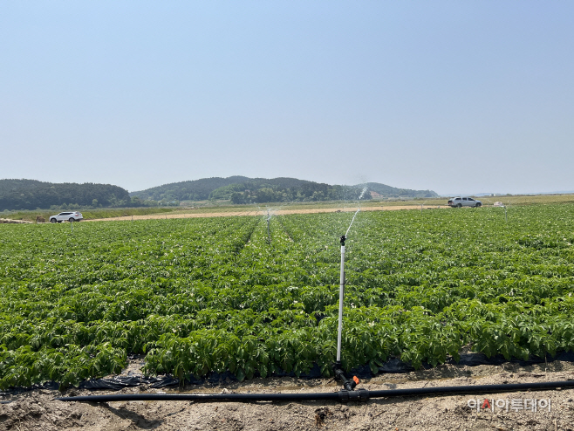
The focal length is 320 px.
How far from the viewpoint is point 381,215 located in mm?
38406

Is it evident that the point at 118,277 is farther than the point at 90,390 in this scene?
Yes

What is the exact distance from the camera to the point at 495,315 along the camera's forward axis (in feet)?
19.5

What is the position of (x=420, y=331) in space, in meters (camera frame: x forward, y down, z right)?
(5.45, 1.96, 2.24)

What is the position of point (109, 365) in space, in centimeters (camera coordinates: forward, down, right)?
(528, 244, -290)

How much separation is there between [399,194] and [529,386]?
5646mm

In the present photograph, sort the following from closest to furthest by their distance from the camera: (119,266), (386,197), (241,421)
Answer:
(241,421) < (386,197) < (119,266)

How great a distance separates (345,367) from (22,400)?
437 cm

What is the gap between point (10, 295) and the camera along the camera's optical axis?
8883 millimetres

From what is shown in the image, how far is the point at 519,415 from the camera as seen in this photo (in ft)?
12.9

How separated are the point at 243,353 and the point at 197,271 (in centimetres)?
617

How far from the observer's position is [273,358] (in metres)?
5.29

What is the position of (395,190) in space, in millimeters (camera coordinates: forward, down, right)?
(8164, -628, 2742)

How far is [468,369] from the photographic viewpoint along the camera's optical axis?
5301 millimetres

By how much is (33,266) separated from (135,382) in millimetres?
12281

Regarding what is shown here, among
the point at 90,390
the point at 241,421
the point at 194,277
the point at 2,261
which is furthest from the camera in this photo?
the point at 2,261

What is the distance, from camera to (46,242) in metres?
22.8

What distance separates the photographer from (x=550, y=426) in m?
3.74

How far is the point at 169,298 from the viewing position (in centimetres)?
786

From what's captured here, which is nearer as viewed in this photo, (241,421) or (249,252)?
(241,421)

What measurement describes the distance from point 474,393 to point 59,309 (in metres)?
8.29

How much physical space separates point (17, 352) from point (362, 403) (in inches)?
214
